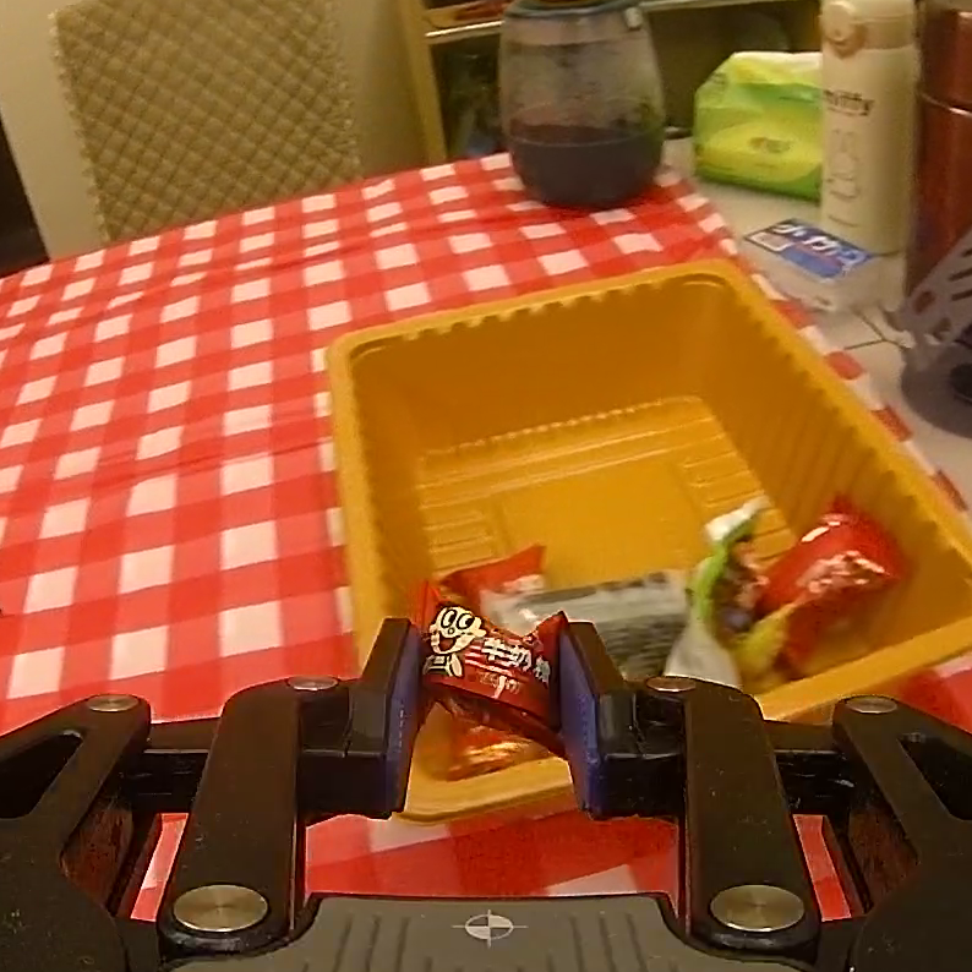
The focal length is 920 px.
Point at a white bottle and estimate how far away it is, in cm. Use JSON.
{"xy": [867, 16], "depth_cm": 49.9}
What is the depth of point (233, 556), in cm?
43.4
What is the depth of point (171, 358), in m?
0.60
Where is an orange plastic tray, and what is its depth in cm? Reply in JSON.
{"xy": [588, 425], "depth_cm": 47.7}
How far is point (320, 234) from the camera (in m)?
0.74
